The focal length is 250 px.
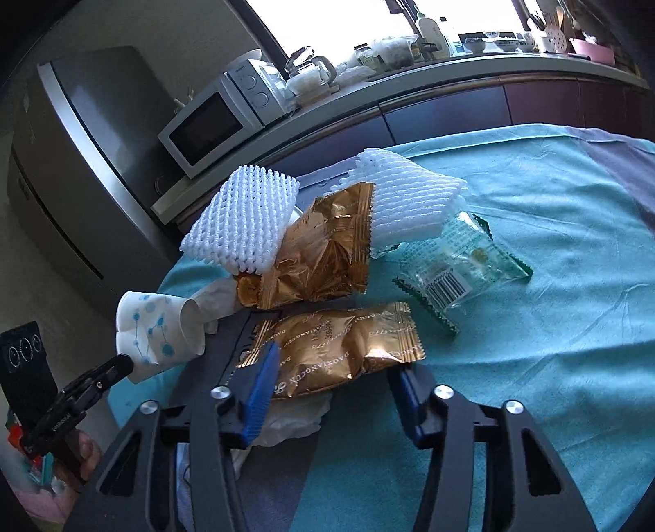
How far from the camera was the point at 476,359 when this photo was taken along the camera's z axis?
106mm

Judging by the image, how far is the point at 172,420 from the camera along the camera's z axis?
0.204 feet

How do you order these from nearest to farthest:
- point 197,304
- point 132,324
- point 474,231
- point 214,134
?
point 474,231
point 132,324
point 197,304
point 214,134

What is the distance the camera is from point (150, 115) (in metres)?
0.679

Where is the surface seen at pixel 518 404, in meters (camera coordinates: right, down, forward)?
(0.066, 0.042, 0.062)

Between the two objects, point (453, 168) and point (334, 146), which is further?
point (334, 146)

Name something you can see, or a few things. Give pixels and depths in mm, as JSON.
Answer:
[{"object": "gold wrapper", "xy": [340, 348], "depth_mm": 111}]

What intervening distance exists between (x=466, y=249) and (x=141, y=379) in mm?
263

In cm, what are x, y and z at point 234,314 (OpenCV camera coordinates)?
(-9.2, 3.0, 22.9)

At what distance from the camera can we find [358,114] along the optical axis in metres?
0.489

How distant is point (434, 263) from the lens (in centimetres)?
13.3

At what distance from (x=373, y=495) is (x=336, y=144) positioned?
0.633m

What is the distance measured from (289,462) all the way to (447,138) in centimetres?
35.6

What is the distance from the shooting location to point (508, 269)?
0.119 meters

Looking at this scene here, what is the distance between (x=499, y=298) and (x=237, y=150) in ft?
2.504

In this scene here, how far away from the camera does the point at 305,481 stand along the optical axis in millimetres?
103

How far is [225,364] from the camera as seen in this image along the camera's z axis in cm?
19.1

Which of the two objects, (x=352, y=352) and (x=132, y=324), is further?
(x=132, y=324)
